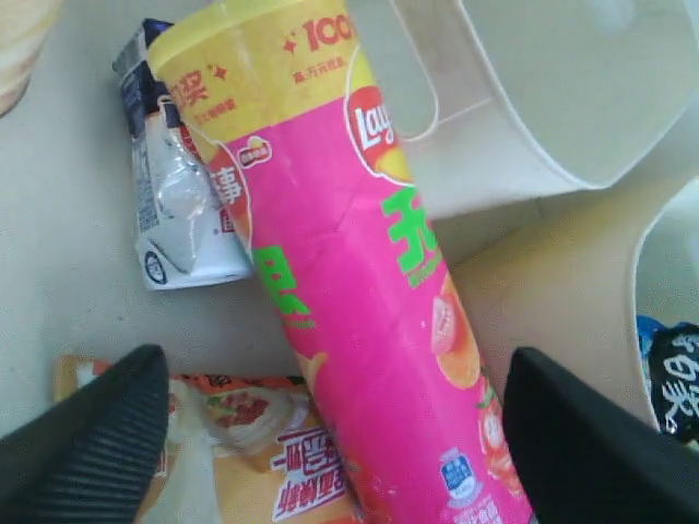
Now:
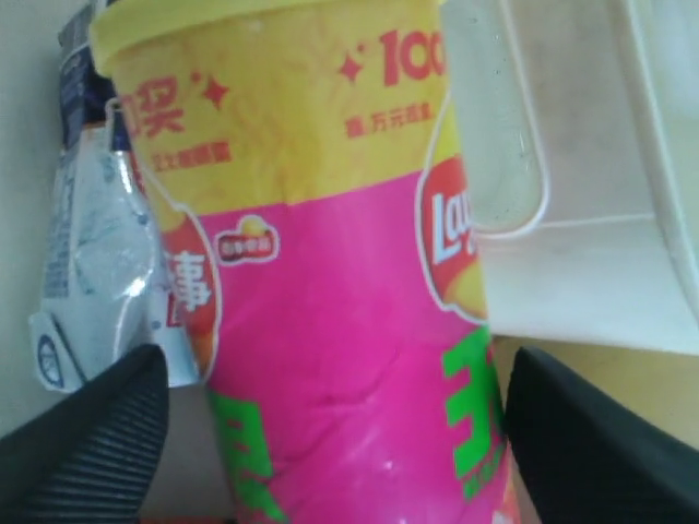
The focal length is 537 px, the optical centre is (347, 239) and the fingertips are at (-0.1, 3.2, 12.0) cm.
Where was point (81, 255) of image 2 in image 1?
[161, 196]
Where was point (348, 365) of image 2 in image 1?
[323, 211]
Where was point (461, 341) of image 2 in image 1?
[392, 195]
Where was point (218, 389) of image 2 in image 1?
[257, 244]
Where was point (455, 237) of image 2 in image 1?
[376, 133]
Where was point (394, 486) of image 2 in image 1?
[365, 278]
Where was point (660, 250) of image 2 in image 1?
[503, 120]
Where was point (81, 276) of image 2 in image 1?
[164, 209]
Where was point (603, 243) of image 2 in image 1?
[473, 124]
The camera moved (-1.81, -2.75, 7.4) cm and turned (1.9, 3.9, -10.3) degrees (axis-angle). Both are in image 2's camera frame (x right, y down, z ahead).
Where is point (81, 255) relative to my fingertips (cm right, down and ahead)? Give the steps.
Same point in image 1: (161, 196)
Lens distortion: small
Corrected for the turn = (161, 196) rotated by (-1.9, -3.9, 10.3) degrees = (129, 176)
Shift in y = 176 − 255 = -79 px
Pixels from centre = 176 − 239 = -63 px
Depth = (focal length × move down − pixels from centre × move ahead) ÷ shift = (537 × (-2.75) − (-63) × 7.4) ÷ (-79) = (-1476.75 − (-466.2)) ÷ (-79) = -1010.55 ÷ (-79) = 12.8 cm
Right of the camera = (x − centre x) × depth ÷ focal length = (81 − 347) × 12.8 ÷ 537 = -6.3 cm
Down from the camera = (y − centre y) × depth ÷ focal length = (255 − 239) × 12.8 ÷ 537 = 0.4 cm
Offset = (right, down, depth) − fingertips = (-6.3, 0.4, 12.8) − (-0.1, 3.2, 12.0) = (-6.2, -2.8, 0.8) cm
Between the fingers? no
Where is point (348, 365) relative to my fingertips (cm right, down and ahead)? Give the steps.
Same point in image 1: (323, 211)
Lens distortion: small
Corrected for the turn = (323, 211) rotated by (-1.9, -3.9, 10.3) degrees = (290, 222)
Shift in y = 222 − 365 = -143 px
Pixels from centre = 222 − 239 = -17 px
Depth = (focal length × move down − pixels from centre × move ahead) ÷ shift = (537 × (-2.75) − (-17) × 7.4) ÷ (-143) = (-1476.75 − (-125.8)) ÷ (-143) = -1350.95 ÷ (-143) = 9.4 cm
Right of the camera = (x − centre x) × depth ÷ focal length = (348 − 347) × 9.4 ÷ 537 = 0.0 cm
Down from the camera = (y − centre y) × depth ÷ focal length = (365 − 239) × 9.4 ÷ 537 = 2.2 cm
Offset = (right, down, depth) − fingertips = (0.0, 2.2, 9.4) − (-0.1, 3.2, 12.0) = (0.1, -1.0, -2.6) cm
Between the fingers? no
